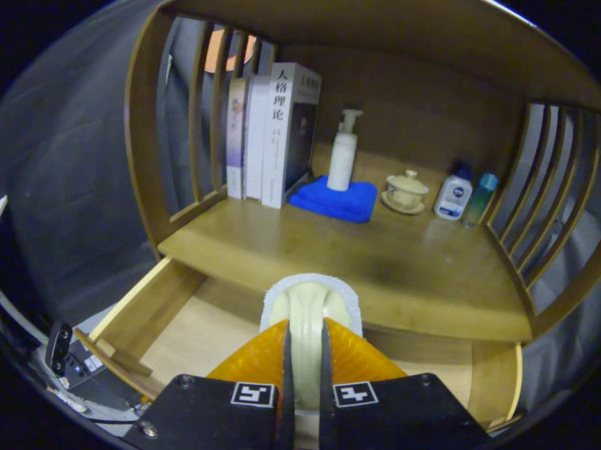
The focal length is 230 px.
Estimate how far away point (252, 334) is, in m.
0.29
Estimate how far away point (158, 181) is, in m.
0.24
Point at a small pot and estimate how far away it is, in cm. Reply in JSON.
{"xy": [407, 191], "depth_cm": 38.2}
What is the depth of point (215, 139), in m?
0.32
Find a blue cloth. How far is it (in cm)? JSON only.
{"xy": [346, 205], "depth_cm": 37.7}
